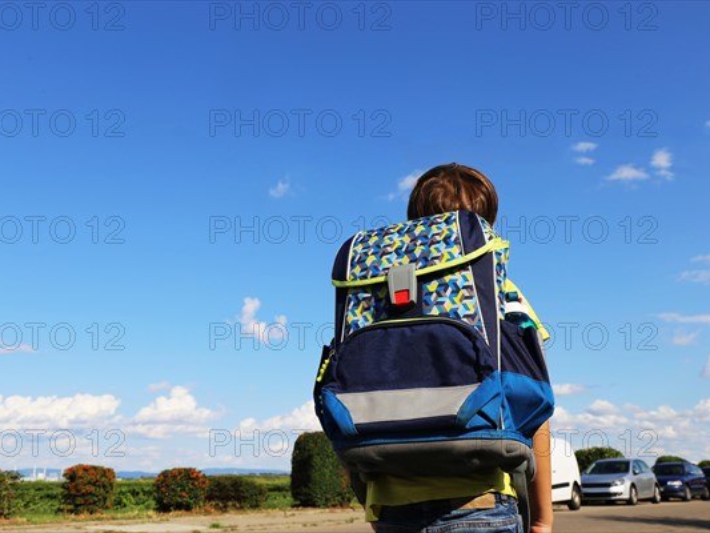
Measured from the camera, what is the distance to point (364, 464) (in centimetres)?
201

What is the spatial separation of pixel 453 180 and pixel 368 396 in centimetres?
72

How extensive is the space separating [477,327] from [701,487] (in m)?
37.3

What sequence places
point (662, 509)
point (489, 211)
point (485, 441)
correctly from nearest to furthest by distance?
1. point (485, 441)
2. point (489, 211)
3. point (662, 509)

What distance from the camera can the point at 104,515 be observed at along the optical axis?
20807mm

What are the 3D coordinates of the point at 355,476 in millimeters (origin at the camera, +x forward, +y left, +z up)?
(2153, 0, -549)

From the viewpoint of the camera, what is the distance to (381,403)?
1.97 metres

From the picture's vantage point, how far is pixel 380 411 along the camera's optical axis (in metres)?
1.96

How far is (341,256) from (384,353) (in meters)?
0.34

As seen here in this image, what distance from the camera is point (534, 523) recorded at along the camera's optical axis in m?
2.13

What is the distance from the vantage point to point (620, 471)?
27.5 meters

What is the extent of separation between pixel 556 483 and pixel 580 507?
2320mm

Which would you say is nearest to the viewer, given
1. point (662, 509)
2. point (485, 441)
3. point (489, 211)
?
point (485, 441)

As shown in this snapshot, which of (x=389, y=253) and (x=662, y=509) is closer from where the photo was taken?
(x=389, y=253)

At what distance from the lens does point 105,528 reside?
1666cm

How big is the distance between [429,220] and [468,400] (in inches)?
20.1

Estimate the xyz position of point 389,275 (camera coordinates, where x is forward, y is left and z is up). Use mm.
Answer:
(2066, -87, -22)

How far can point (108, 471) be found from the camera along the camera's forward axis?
2149 centimetres

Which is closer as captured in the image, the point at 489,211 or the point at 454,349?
the point at 454,349

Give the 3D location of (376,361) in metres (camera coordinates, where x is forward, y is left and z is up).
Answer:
(2.01, -0.05, -0.23)

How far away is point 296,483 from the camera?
23.3 metres

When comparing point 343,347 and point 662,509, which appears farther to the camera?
point 662,509

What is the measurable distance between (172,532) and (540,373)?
14950 mm
